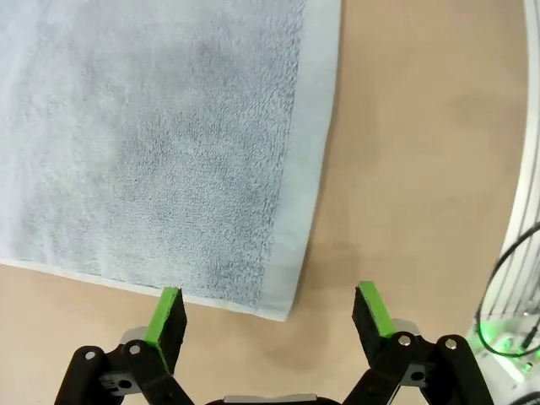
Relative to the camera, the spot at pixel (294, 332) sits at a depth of 0.18 m.
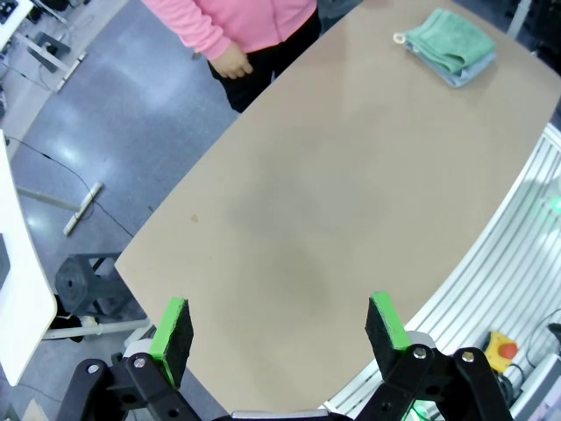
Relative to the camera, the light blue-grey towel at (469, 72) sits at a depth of 0.60 m.
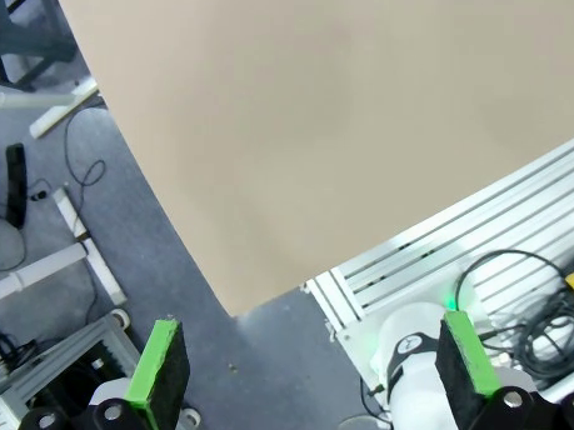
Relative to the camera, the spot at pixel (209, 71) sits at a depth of 0.57 m.
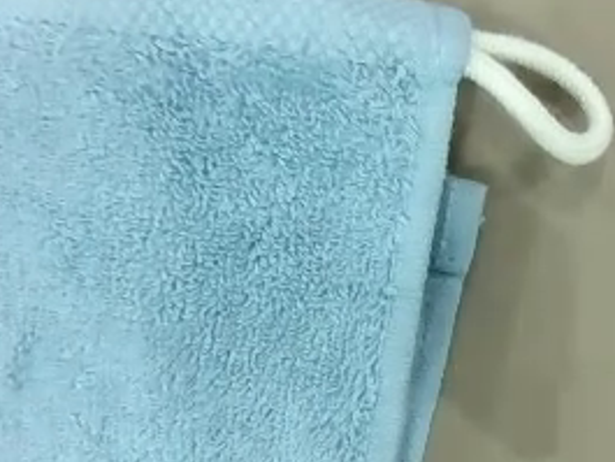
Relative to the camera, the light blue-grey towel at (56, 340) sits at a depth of 0.17 m.
